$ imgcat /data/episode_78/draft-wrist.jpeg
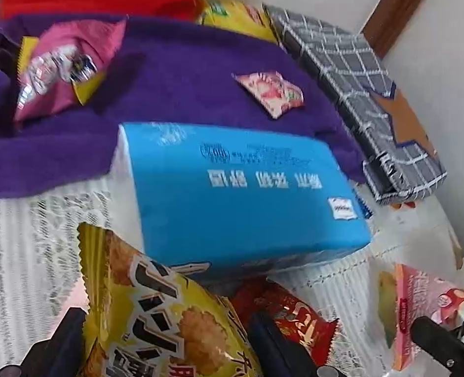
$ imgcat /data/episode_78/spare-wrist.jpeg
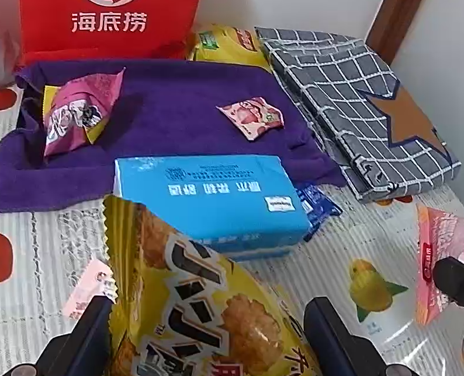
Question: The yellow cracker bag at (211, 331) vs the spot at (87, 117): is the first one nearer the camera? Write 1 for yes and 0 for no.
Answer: 1

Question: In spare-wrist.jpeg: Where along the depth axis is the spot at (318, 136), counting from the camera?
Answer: The spot at (318, 136) sits 47.2 cm from the camera.

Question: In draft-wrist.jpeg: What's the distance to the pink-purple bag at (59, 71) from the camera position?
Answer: Along the camera's viewing axis, the pink-purple bag at (59, 71) is 17.8 cm out.

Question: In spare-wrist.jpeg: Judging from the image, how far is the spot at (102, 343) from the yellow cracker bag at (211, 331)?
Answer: The straight-line distance between the spot at (102, 343) and the yellow cracker bag at (211, 331) is 3.2 cm.

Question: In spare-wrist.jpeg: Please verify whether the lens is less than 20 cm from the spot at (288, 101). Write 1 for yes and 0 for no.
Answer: 0

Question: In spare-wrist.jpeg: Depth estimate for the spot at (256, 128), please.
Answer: The distance from the camera to the spot at (256, 128) is 43.4 cm.

